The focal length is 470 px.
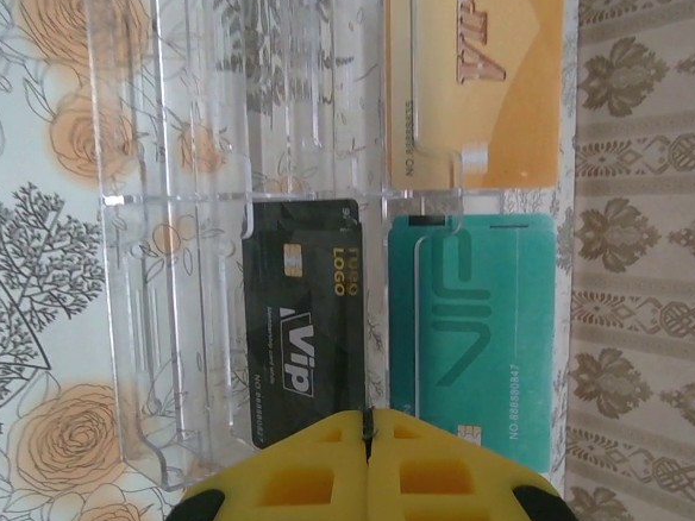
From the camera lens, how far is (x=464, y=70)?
150 mm

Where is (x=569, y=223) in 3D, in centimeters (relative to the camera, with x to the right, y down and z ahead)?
(19.7, -3.3, 40.5)

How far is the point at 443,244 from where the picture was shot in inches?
6.28

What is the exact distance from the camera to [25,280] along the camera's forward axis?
154mm

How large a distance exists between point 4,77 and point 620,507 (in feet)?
1.82

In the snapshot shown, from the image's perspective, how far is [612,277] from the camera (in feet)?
1.39

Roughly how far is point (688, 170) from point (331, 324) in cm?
37.7

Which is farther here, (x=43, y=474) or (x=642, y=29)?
(x=642, y=29)

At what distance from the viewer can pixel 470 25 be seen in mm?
148

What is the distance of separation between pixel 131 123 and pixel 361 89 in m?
0.12

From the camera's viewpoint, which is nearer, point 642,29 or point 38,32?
point 38,32

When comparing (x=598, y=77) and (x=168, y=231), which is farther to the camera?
(x=598, y=77)

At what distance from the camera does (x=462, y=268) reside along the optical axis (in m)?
0.16

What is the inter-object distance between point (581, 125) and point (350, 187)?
31.0 centimetres

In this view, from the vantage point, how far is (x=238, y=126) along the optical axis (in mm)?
197

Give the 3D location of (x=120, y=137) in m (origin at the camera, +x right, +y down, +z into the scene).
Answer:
(-0.082, -0.044, 0.168)

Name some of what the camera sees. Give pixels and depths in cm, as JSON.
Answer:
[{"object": "stand", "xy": [191, 211], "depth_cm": 18.7}]

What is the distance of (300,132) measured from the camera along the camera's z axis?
21.7 cm
